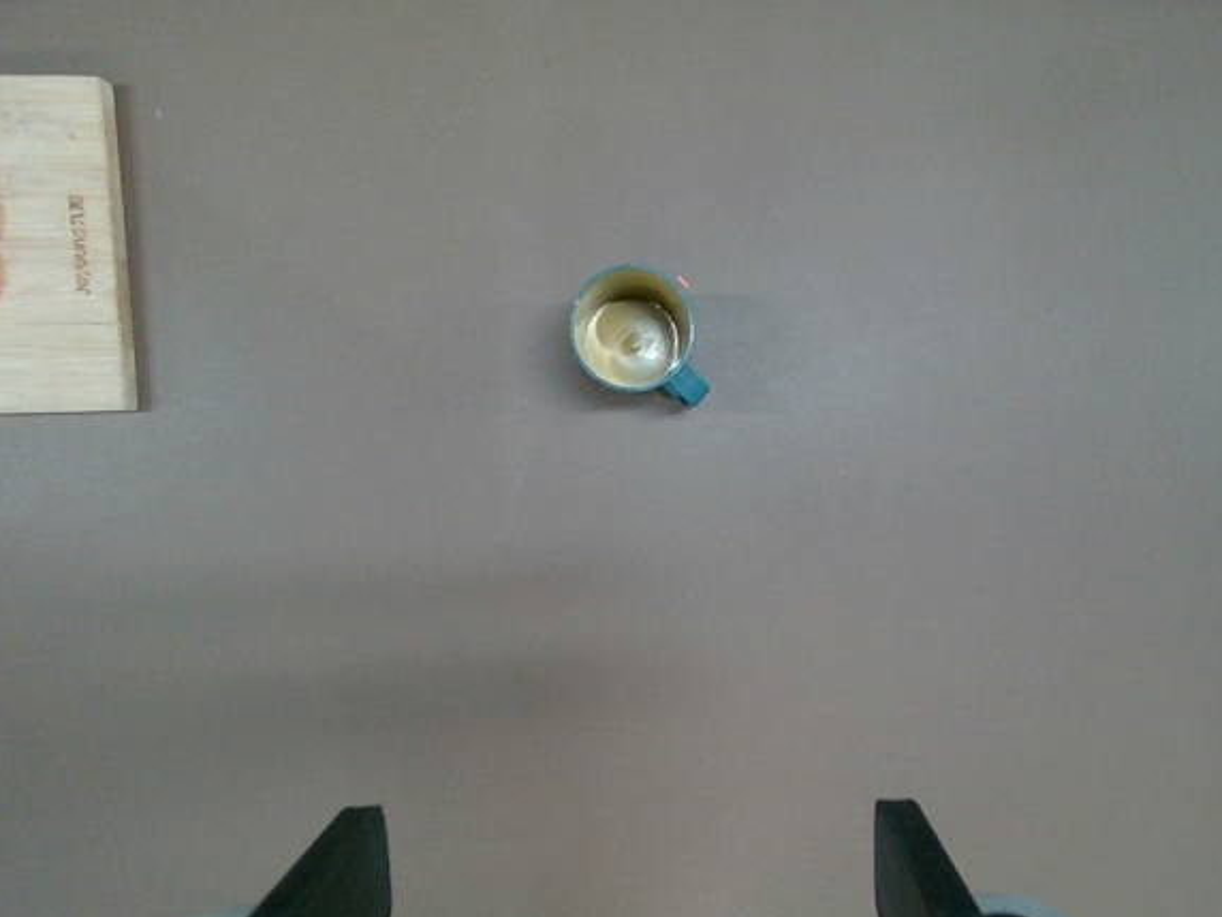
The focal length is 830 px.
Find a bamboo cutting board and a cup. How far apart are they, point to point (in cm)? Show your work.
Bamboo cutting board: at (67, 353), depth: about 60.9 cm
Cup: at (631, 321), depth: about 63.6 cm
Gap in the image plane: about 41.9 cm
Depth gap = 63.6 - 60.9 = 2.7 cm
Straight-line distance = sqrt(gap in the image plane^2 + depth gap^2) = sqrt(41.9^2 + 2.7^2) = 42.0 cm
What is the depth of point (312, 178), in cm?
61.9
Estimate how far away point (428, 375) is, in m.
0.64
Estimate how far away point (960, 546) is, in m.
0.66
